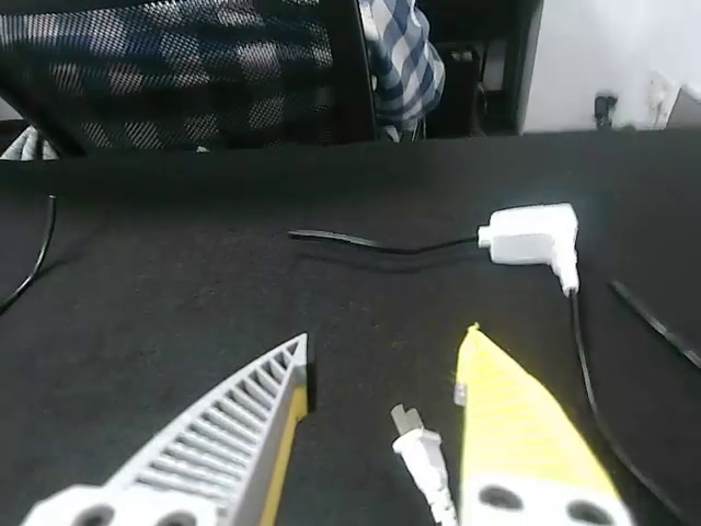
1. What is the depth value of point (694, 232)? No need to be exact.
32 cm.
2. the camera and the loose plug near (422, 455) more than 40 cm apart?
No.
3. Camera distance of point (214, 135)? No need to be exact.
53 cm.
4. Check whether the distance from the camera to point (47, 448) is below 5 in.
No.
